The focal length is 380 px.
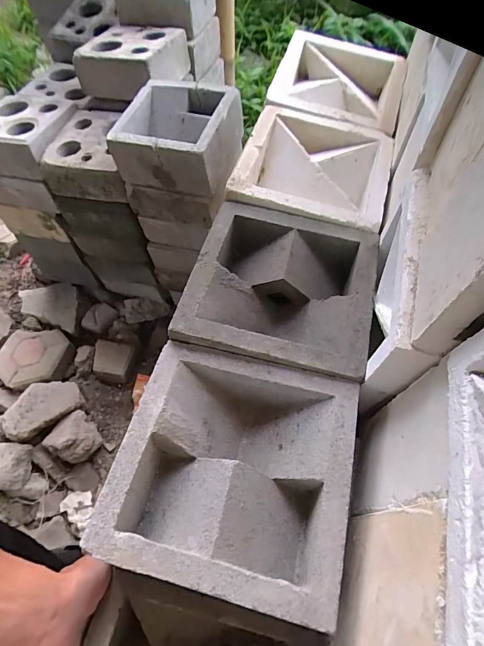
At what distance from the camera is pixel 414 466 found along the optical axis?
0.275 m

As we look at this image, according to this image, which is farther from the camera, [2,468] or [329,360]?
[2,468]

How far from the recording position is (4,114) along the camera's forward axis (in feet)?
2.869

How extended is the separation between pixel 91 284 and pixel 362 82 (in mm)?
899

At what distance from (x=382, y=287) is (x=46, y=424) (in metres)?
0.939

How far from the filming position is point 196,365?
0.384 m

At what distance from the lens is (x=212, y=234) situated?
454 mm

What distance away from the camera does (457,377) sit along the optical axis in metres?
0.231

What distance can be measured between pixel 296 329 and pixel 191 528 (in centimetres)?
23.0

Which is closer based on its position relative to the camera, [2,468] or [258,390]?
[258,390]

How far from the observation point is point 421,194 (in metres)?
0.364

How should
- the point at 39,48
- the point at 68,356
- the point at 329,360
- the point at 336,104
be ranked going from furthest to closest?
the point at 39,48
the point at 68,356
the point at 336,104
the point at 329,360

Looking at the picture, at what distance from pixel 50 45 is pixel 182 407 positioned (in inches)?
45.24

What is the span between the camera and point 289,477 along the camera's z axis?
34.3cm

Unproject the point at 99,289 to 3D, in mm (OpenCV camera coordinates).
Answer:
(-446, -105, 1189)

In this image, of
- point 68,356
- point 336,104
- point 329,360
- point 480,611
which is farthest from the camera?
point 68,356

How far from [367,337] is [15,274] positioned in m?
1.291

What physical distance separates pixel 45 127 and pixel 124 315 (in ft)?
1.784

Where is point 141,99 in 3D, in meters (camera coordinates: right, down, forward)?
(-0.203, -0.452, 0.769)

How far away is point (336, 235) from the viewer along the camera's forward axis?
0.465m

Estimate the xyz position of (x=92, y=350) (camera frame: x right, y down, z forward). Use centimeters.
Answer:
(-43.3, 7.9, 110.0)

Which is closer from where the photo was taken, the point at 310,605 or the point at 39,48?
the point at 310,605

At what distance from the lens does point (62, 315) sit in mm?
1142
